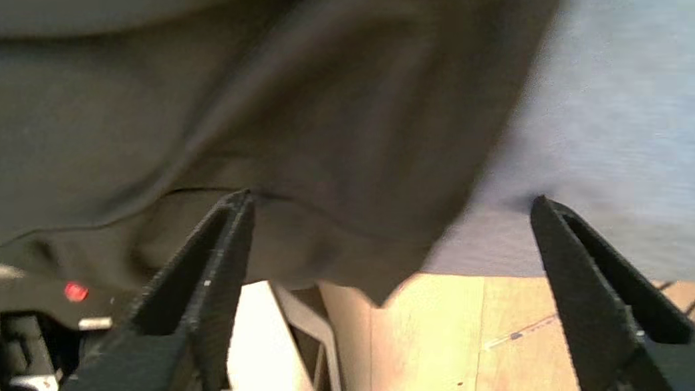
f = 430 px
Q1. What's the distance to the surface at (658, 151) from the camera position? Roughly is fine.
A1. Around 11 centimeters

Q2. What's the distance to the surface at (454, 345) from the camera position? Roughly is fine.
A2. Around 75 centimeters

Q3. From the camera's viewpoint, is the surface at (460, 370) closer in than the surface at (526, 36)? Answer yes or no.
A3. No

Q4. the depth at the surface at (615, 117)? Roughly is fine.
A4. Around 11 centimeters

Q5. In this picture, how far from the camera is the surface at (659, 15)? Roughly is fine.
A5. Around 10 centimeters

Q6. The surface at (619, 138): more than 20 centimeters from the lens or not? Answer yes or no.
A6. No

